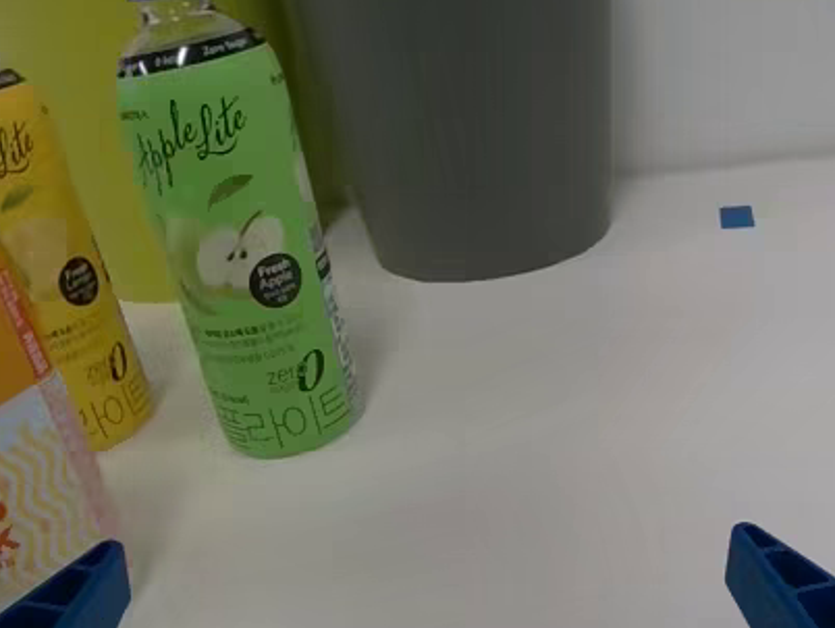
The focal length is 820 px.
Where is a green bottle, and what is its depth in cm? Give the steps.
Pixel: (246, 248)
Opposite edges: (146, 207), (305, 168)
Size in the image = sqrt((305 - 146)^2 + (207 - 168)^2) = 164 px
Physical size ≈ 6.1 cm
Depth = focal length * physical size / size in the image = 820 * 6.1 / 164 = 30.5 cm
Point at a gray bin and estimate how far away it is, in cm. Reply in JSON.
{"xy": [464, 59], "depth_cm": 41.8}
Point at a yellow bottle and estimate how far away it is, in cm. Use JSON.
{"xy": [36, 267], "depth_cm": 33.7}
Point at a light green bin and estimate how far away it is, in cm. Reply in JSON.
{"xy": [59, 48], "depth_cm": 45.9}
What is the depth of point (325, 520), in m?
0.300
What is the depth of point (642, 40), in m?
0.563
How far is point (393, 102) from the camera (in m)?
0.437
